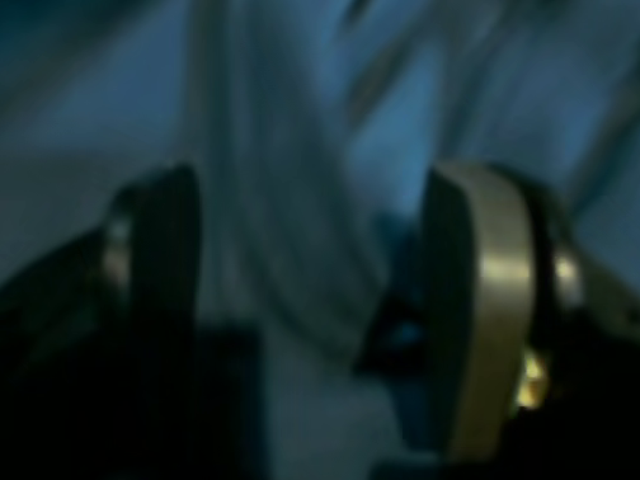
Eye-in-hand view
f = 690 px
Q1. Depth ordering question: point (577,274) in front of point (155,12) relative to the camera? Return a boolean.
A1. True

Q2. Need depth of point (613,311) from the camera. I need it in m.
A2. 0.083

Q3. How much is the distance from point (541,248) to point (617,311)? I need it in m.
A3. 0.013

